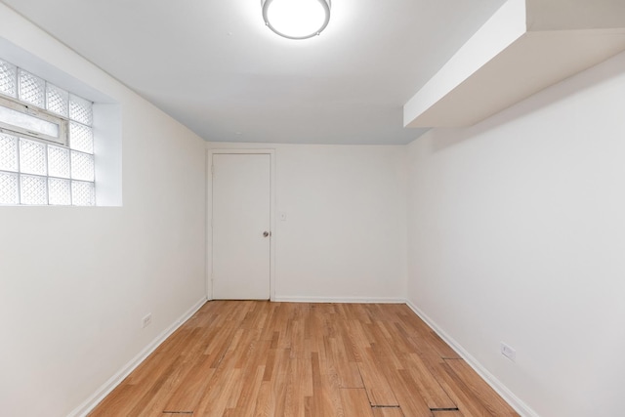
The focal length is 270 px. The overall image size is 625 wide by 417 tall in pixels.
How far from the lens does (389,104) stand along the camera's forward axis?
7.72 feet

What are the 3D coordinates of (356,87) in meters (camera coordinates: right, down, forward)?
(0.33, -0.91, 2.00)

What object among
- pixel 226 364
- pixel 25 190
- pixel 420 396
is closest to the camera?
pixel 25 190

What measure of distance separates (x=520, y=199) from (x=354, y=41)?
145 cm

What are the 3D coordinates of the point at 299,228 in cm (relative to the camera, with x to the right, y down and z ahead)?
(-19, 28, 382)

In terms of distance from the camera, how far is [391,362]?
2.25 m

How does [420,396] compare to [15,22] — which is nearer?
[15,22]

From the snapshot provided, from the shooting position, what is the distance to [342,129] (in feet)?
10.1

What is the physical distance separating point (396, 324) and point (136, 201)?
2907 millimetres

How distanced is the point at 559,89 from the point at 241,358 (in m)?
2.90

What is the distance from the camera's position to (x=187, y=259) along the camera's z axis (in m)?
3.17

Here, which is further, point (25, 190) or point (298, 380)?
point (298, 380)

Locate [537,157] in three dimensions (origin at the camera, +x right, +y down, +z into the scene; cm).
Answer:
(136, -31, 161)

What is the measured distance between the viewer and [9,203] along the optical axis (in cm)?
142

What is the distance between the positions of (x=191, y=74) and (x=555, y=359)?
9.31ft

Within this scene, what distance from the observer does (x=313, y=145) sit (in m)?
3.81

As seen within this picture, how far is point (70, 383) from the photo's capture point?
5.24 ft

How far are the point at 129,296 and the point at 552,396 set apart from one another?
2.91 m

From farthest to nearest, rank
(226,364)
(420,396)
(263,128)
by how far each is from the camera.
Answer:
(263,128) → (226,364) → (420,396)

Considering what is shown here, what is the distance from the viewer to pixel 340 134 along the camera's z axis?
327 centimetres

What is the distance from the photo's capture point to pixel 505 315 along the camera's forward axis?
1867 mm

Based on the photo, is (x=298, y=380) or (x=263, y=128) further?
(x=263, y=128)

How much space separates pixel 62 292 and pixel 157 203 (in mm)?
1090
